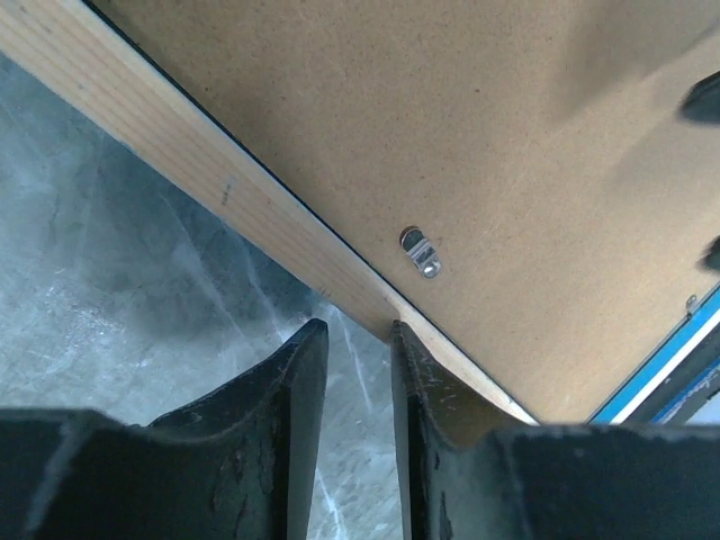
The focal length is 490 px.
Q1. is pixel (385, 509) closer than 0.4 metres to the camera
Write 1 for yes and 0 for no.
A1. 1

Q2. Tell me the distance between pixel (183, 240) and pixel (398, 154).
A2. Roughly 0.061 metres.

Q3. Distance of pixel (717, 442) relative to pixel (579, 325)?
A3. Roughly 0.208 metres.

